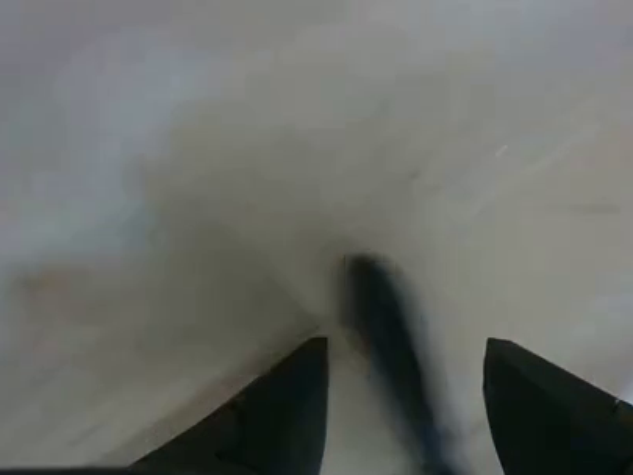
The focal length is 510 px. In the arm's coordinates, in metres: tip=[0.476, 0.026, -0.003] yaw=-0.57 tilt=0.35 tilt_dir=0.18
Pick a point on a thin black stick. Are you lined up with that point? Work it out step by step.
Thin black stick: at (394, 367)
Going straight down, the gripper lands at: (408, 357)
Error right in the image ≈ -0.003 m
Error up in the image ≈ -0.002 m
Image right, in the arm's axes = (cos(yaw), sin(yaw)) = (cos(-0.57), sin(-0.57)) = (0.842, -0.540)
Image up, in the arm's axes = (-sin(yaw), cos(yaw)) = (0.540, 0.842)
Move = error right · image right + error up · image up = -0.003 · (0.842, -0.540) + (-0.002) · (0.540, 0.842) = (-0.004, 0.000) m
Goal = tip + move = (0.476, 0.026) + (-0.004, 0.000) = (0.472, 0.026) m
Distance to move = √((-0.004)² + 0.000²) = 0.004 m
Lined up (within 0.02 m)? 0.004 < 0.02, so yes
